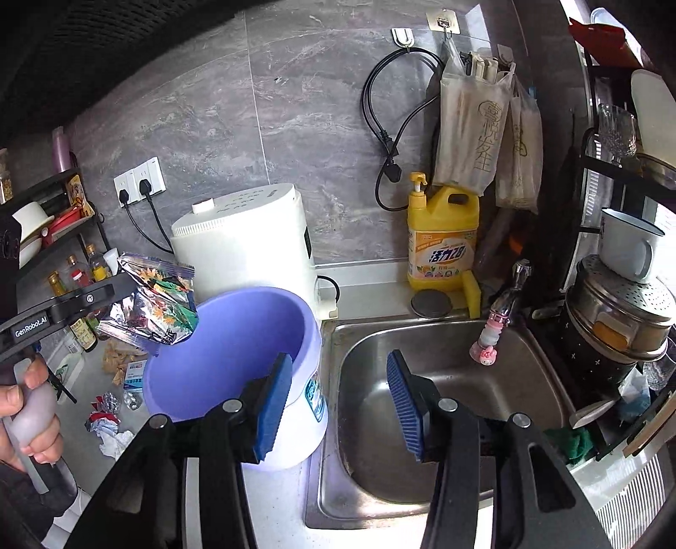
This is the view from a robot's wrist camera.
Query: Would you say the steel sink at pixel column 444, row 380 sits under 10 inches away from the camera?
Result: no
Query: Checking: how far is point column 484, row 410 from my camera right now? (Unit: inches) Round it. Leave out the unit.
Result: 17
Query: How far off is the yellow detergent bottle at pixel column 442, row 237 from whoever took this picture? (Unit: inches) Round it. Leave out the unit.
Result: 18
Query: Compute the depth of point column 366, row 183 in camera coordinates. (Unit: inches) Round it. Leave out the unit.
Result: 19
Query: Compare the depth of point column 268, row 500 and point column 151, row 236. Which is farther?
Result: point column 151, row 236
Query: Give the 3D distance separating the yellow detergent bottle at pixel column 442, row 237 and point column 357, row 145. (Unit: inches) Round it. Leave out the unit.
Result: 9
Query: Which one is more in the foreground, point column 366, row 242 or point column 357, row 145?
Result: point column 357, row 145
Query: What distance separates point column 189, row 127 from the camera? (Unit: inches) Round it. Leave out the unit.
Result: 16
